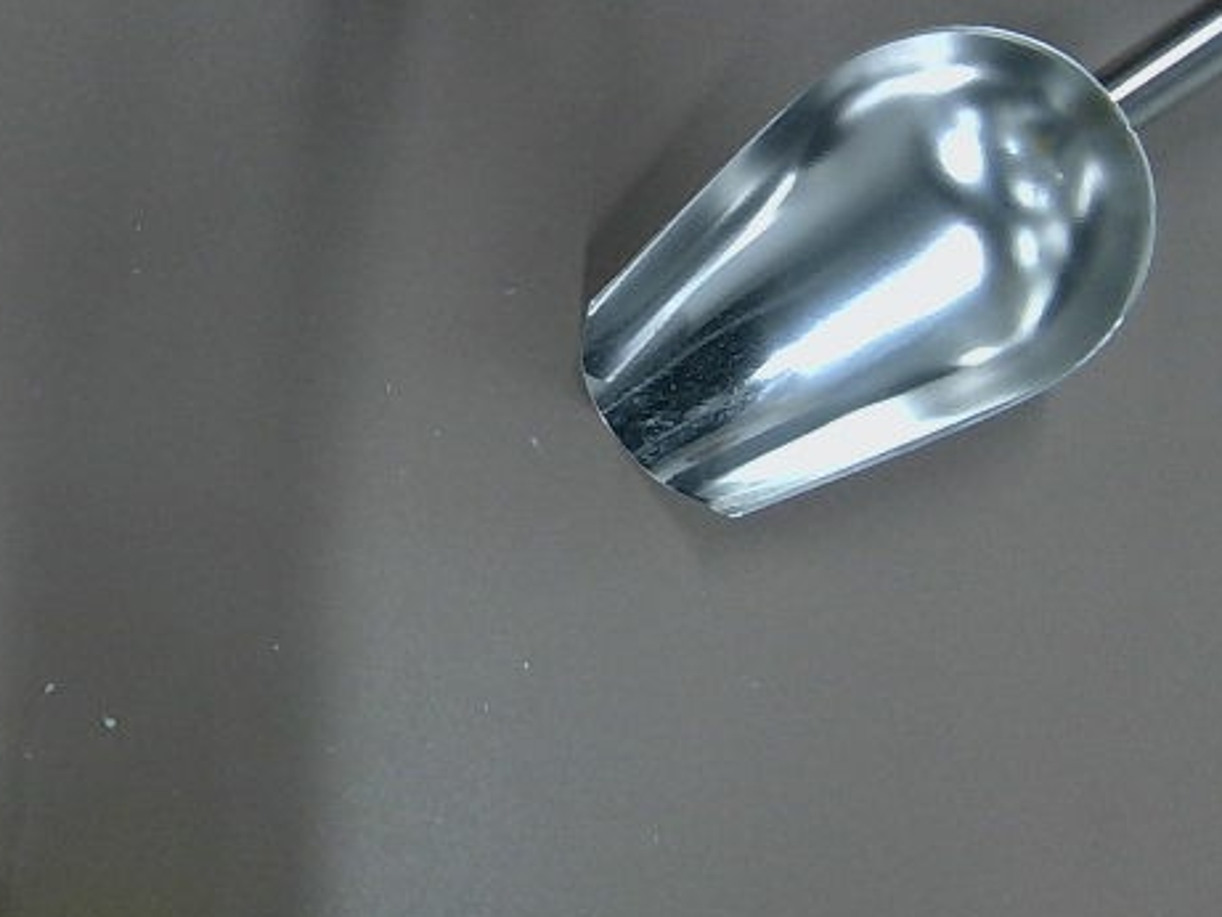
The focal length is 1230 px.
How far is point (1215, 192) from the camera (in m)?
0.349
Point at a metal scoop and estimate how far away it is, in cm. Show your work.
Pixel: (926, 242)
Endpoints: (904, 42), (1045, 388)
Size in the image = sqrt((1045 - 904)^2 + (388 - 42)^2) = 374 px
Physical size: about 9.6 cm
Distance = focal length * physical size / size in the image = 1230 * 9.6 / 374 = 31.6 cm
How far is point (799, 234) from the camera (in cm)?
32.3
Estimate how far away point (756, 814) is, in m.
0.349
